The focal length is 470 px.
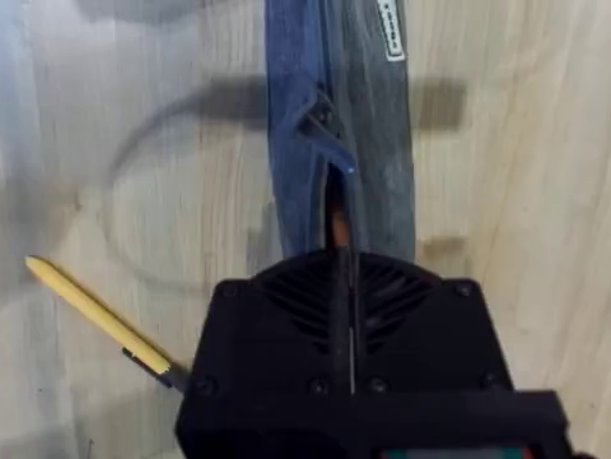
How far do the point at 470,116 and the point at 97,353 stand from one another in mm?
300

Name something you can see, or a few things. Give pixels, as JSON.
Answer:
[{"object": "bag", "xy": [340, 140]}]

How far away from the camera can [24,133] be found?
288 mm

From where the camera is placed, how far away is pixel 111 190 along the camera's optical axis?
0.301 meters

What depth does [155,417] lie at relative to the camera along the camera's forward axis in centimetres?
35.6

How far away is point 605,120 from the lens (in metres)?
0.296

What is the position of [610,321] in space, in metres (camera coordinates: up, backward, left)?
(-0.072, -0.346, -0.237)

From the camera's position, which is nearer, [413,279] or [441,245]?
[413,279]

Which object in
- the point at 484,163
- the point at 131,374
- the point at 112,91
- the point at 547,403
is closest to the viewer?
the point at 547,403

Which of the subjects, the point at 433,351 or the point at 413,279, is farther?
the point at 413,279

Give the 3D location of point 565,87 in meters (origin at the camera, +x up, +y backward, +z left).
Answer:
(0.092, -0.289, -0.169)

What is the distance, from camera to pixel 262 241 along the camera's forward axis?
0.314 meters

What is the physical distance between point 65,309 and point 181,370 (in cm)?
8.7

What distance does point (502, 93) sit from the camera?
289 millimetres

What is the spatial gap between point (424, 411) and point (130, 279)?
26.1 cm

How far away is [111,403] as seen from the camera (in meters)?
0.350

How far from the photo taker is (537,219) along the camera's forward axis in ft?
1.039

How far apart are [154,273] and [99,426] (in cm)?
13.1
